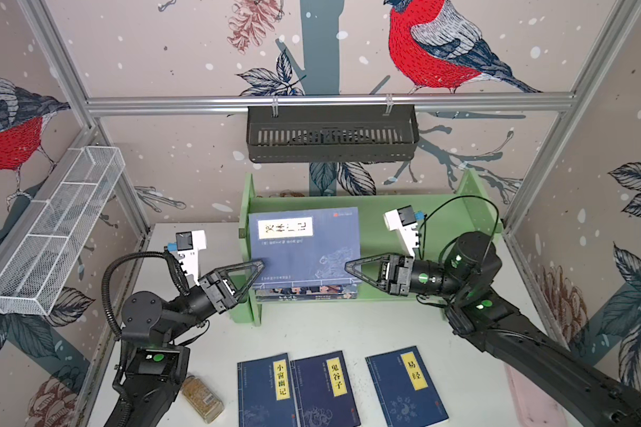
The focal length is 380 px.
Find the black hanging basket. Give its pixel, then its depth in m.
(271, 137), 0.948 m
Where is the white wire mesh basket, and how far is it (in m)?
(55, 236), 0.782 m
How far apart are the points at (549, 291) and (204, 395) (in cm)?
95.0
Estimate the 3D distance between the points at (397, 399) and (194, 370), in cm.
47.7
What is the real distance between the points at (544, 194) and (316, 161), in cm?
66.2
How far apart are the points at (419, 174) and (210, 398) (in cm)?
83.4
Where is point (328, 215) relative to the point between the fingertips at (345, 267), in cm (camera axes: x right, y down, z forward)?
-3.0, -8.8, -0.6
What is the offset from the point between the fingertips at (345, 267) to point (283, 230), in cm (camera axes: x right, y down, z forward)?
-10.5, -6.3, 0.2
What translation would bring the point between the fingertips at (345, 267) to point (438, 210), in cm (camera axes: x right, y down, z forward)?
14.7, -9.4, -2.7
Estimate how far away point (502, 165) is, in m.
1.096
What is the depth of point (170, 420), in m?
0.849
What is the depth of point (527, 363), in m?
0.517
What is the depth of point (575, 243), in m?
0.940
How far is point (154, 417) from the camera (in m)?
0.527
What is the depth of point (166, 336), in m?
0.570
